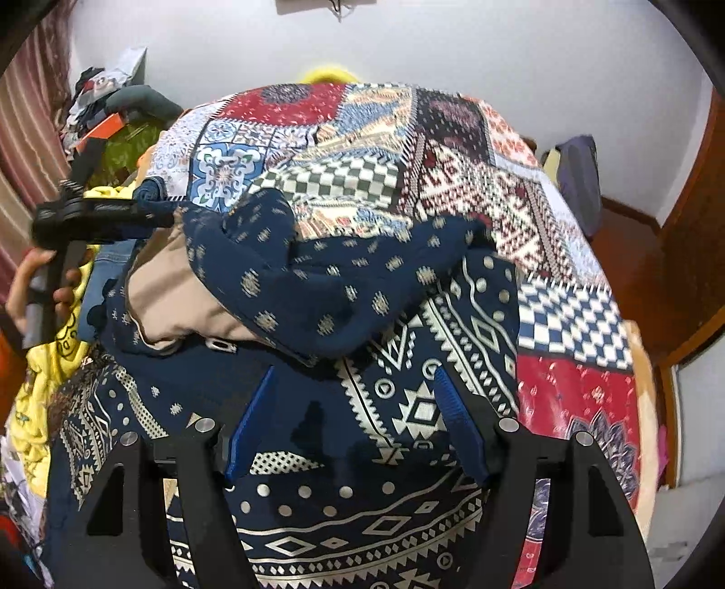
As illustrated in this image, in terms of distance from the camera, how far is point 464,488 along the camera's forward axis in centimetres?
13.1

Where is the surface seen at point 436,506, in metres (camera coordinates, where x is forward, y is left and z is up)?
(0.131, -0.050, -0.126)

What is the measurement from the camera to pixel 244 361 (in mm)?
186

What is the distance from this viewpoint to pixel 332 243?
198mm

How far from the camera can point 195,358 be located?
0.192 metres

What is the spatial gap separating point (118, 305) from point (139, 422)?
0.359ft

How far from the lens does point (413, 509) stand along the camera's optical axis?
13.2 centimetres

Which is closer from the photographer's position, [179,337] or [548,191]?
[179,337]

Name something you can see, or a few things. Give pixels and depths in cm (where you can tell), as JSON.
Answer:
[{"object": "wooden door", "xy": [689, 272]}, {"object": "yellow printed cloth", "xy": [41, 385]}, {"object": "patchwork bedspread", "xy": [363, 136], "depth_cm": 34.5}]

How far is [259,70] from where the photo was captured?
0.898 m

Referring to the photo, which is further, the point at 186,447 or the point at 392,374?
the point at 392,374

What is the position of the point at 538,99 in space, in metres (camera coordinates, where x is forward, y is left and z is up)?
(0.783, -0.811, 0.887)

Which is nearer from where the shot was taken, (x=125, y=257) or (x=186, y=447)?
(x=186, y=447)

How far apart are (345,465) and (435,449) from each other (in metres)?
0.056

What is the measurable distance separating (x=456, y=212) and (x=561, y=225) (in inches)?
6.35

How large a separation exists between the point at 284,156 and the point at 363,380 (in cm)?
39.1

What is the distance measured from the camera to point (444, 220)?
0.618 ft

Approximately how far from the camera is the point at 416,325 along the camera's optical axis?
0.559ft
